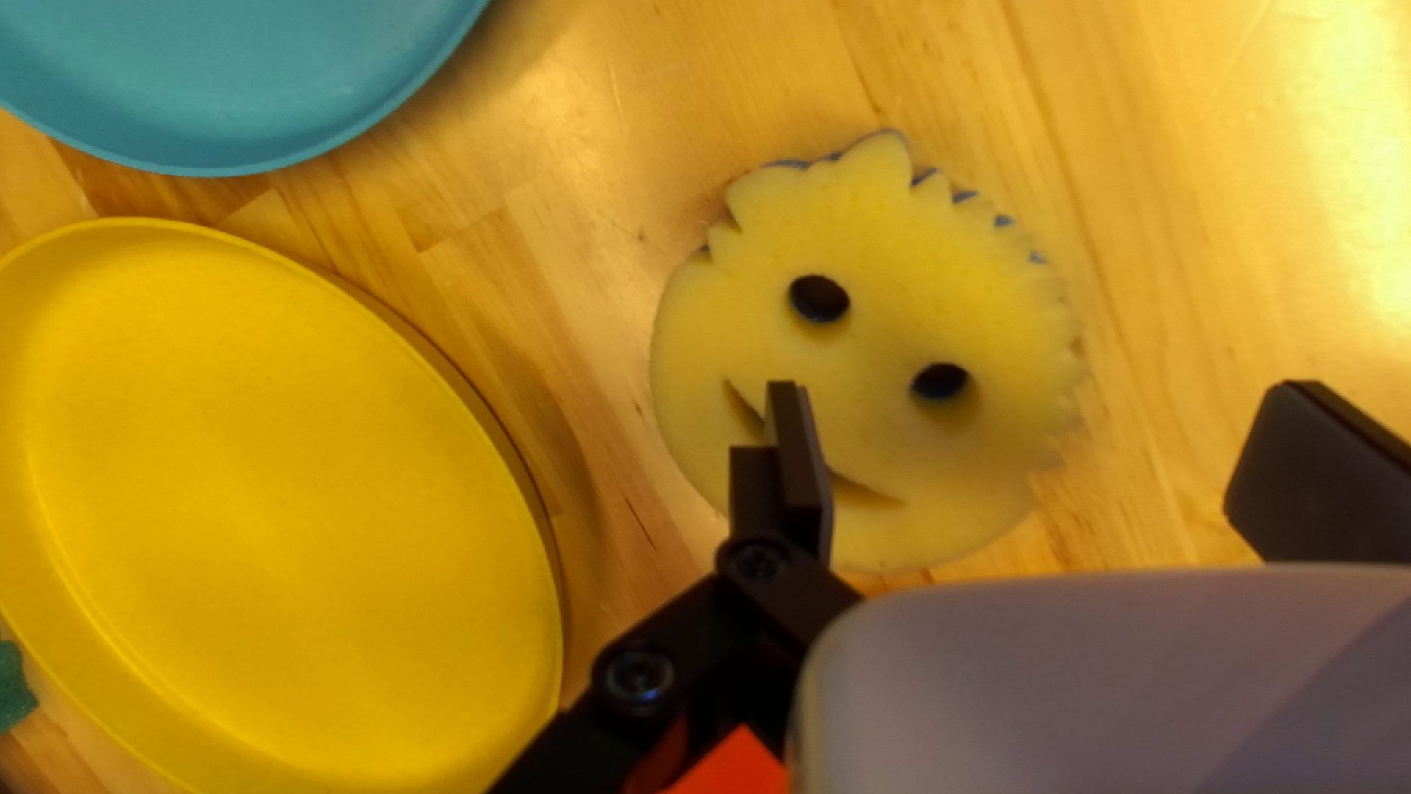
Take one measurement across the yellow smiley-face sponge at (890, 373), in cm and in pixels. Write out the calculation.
Real span ≈ 9.5 cm
Edges: (699, 251), (1039, 469)
Span in pixels = √((1039 - 699)² + (469 - 251)²) = 404 px
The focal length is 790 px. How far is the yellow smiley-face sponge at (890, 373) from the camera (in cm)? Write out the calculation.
Distance from the camera = focal length · real span / span in pixels = 790 · 9.5 / 404 = 18.6 cm
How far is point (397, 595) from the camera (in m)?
0.293
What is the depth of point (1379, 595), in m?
0.077
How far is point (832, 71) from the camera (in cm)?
19.5
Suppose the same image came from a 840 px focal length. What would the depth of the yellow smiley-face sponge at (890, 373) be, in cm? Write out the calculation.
Distance from the camera = focal length · real span / span in pixels = 840 · 9.5 / 404 = 19.8 cm
